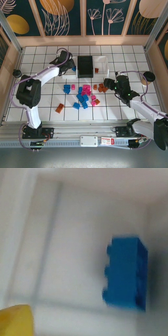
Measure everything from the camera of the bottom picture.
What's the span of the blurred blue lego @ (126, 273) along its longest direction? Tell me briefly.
around 0.048 metres
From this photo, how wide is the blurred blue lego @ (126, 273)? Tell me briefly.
0.030 metres wide.
